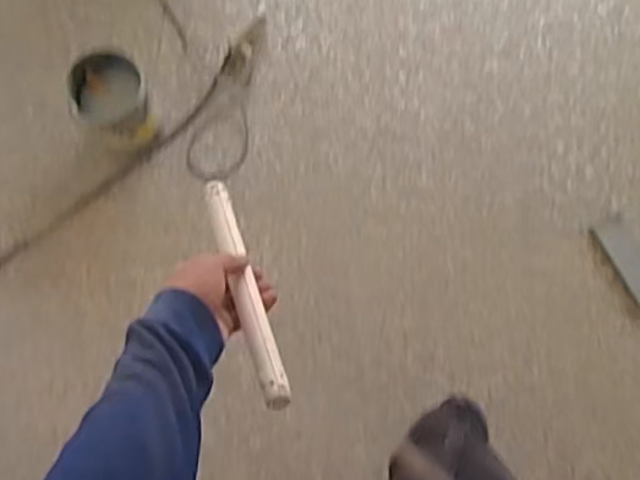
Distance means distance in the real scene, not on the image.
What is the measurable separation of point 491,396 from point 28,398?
101.9cm

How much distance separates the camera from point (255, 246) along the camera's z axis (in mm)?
1642

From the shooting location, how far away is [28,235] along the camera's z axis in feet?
5.51

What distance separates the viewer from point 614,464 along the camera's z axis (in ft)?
5.06

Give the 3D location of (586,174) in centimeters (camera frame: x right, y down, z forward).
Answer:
(62.1, -15.2, 165.9)

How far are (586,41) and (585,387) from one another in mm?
829

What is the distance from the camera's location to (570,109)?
5.581ft

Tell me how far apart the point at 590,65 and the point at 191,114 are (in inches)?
38.22

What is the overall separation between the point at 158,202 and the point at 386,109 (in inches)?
23.08

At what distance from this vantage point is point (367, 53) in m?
1.74

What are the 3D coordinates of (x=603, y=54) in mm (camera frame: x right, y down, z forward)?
(688, -449, 1726)

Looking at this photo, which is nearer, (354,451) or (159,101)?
(354,451)

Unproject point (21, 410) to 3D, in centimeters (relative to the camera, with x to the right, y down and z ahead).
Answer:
(-65.6, 37.5, 158.3)

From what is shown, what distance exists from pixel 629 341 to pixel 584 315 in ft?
0.36

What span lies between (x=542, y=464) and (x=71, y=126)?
1.35 m

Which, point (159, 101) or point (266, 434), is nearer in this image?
point (266, 434)

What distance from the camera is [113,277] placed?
1.67m

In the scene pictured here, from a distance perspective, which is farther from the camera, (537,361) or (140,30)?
(140,30)

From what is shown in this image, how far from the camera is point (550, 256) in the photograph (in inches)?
64.06

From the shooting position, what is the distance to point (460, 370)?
1.58 meters

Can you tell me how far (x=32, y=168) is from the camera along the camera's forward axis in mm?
1748
